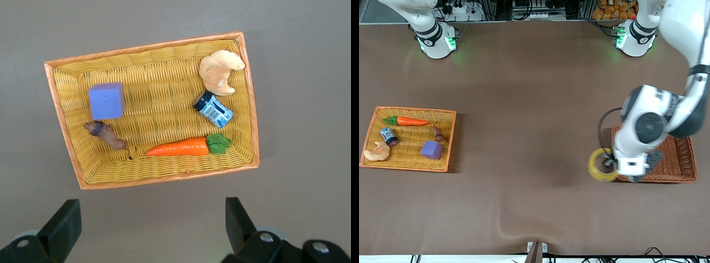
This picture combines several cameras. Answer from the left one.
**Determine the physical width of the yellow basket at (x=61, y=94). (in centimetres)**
Somewhere near 39 centimetres.

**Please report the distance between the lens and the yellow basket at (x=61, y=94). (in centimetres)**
50 centimetres.

